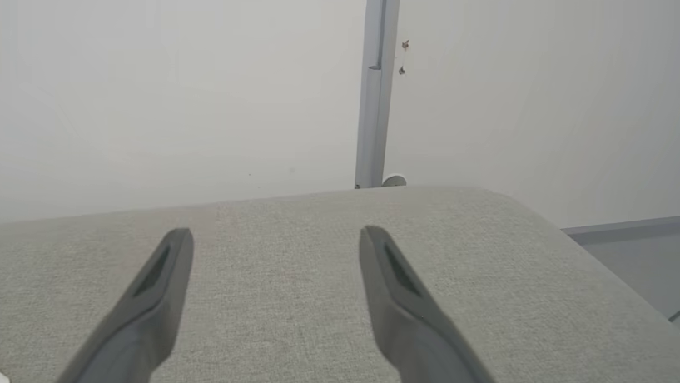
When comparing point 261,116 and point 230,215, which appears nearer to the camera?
point 230,215

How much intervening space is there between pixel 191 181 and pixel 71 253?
0.260 m

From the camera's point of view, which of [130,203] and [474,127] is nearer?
[130,203]

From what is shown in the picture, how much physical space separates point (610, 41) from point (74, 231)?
0.829 metres

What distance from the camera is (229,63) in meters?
0.519

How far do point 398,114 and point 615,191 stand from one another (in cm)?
51.1

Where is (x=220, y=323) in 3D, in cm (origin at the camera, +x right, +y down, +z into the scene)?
(-8.2, 9.1, 27.9)

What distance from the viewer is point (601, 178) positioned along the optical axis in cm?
86.9

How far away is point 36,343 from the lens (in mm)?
247

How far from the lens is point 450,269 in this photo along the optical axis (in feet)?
1.185

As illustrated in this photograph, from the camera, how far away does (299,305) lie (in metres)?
0.303

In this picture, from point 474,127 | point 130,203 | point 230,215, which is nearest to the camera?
point 230,215

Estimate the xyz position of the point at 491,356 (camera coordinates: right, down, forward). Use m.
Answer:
(0.094, 0.104, 0.286)

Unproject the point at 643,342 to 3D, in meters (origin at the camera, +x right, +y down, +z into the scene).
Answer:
(0.204, 0.102, 0.317)

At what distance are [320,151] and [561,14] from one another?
42.6 centimetres

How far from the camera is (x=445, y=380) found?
73 mm

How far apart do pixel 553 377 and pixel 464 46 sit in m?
0.500

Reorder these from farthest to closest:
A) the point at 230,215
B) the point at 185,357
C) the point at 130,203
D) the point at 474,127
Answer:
the point at 474,127 > the point at 130,203 > the point at 230,215 > the point at 185,357

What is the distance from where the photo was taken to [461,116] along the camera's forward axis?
0.709 meters

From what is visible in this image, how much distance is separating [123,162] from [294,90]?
0.261 m

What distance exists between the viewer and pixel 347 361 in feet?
0.872

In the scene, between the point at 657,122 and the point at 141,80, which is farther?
the point at 657,122

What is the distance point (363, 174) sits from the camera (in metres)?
0.697
